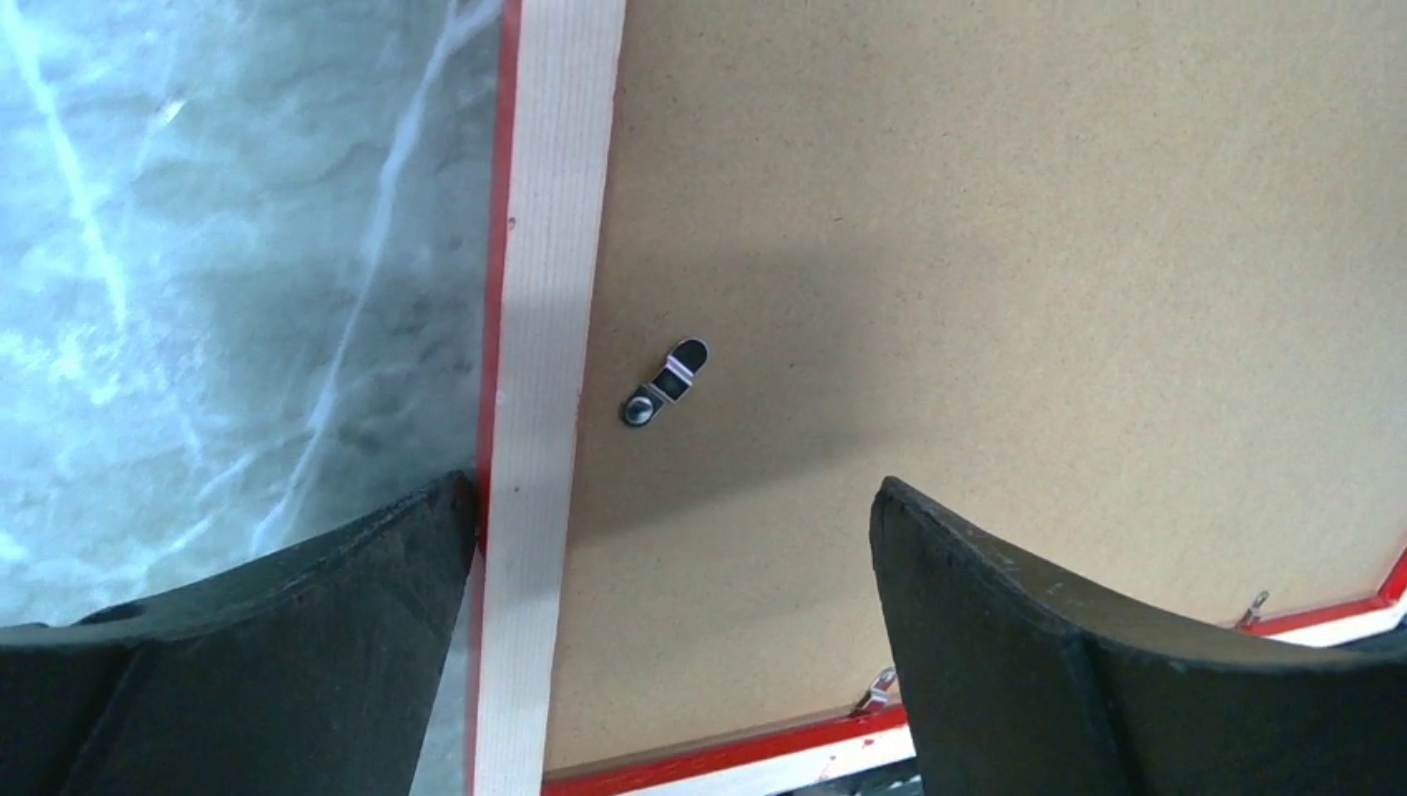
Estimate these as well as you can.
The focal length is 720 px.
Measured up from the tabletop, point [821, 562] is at 0.0 inches.
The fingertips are 0.7 inches off the tabletop.
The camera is 5.4 inches above the tabletop.
